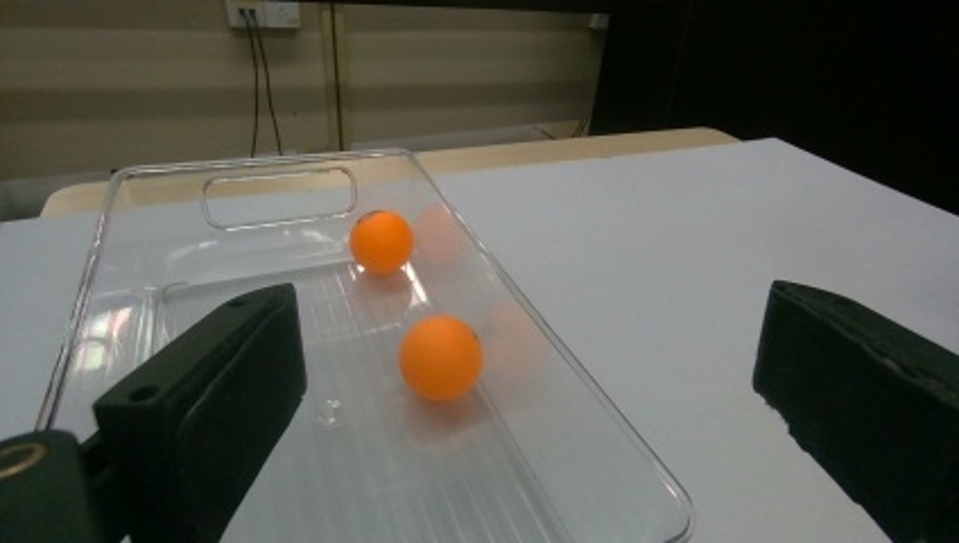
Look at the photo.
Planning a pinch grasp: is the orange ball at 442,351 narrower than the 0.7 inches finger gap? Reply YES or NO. NO
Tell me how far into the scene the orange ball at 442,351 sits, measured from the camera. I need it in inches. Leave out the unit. 8.7
